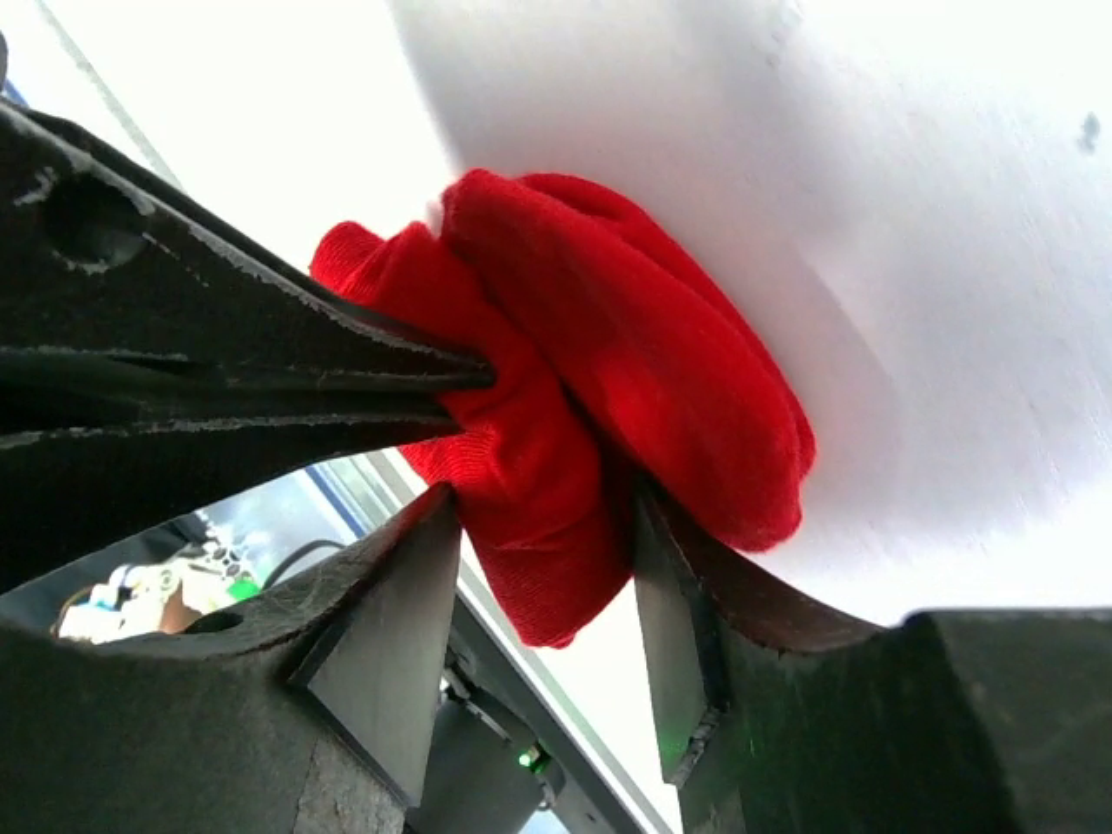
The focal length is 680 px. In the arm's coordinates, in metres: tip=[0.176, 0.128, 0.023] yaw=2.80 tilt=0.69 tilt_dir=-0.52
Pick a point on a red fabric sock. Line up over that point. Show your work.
Red fabric sock: pixel (549, 277)
Going straight down, the gripper lands at: (545, 498)
Error right in the image ≈ 0.002 m
Error up in the image ≈ 0.057 m
Image right, in the arm's axes = (cos(yaw), sin(yaw)) = (cos(2.80), sin(2.80)) = (-0.942, 0.335)
Image up, in the arm's axes = (-sin(yaw), cos(yaw)) = (-0.335, -0.942)
Move = error right · image right + error up · image up = 0.002 · (-0.942, 0.335) + 0.057 · (-0.335, -0.942) = (-0.021, -0.053) m
Target = tip + move = (0.176, 0.128) + (-0.021, -0.053) = (0.155, 0.075) m
Length of the move = √((-0.021)² + (-0.053)²) = 0.057 m
Lined up to begin with (within 0.02 m)? 0.057 ≥ 0.02, so no
